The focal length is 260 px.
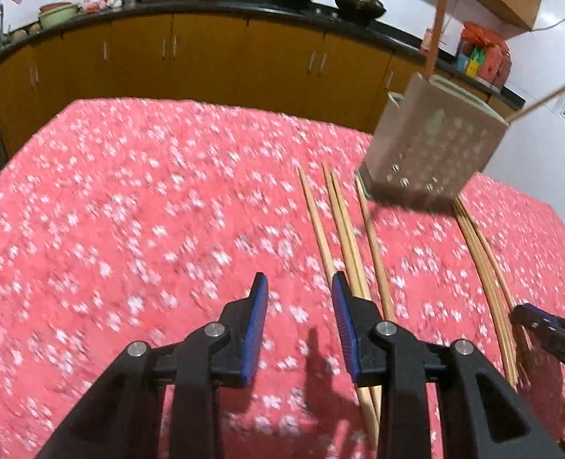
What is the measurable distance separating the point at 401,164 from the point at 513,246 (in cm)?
25.3

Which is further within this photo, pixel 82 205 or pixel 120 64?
pixel 120 64

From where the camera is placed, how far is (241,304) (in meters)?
0.096

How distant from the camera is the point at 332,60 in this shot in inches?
43.74

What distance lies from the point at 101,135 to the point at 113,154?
0.192 feet

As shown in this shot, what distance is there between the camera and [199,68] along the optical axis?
110.8 centimetres

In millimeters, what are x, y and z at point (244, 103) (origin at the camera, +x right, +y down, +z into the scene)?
(-214, -674, 1285)

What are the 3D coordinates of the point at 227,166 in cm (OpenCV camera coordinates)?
(-5.8, -6.5, 26.5)

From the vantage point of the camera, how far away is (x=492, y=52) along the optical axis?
3.522 feet

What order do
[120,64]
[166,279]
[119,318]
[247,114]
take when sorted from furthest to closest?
[120,64], [247,114], [166,279], [119,318]

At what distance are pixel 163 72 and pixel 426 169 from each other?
1387mm

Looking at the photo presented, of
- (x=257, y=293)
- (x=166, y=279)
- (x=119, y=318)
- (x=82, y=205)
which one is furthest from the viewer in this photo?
(x=82, y=205)

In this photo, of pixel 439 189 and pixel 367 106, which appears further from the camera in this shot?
pixel 367 106

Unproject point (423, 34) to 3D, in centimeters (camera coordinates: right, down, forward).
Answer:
(104.0, -146.5, 134.2)

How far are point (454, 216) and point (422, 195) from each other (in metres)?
0.072

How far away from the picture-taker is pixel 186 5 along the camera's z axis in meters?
0.843

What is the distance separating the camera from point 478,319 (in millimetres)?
190

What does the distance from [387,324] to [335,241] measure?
150 mm

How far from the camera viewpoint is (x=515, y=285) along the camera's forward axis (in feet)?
0.752

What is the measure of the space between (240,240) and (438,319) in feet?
0.593

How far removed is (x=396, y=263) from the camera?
0.725ft

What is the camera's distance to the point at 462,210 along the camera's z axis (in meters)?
0.300

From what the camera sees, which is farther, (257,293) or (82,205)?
(82,205)
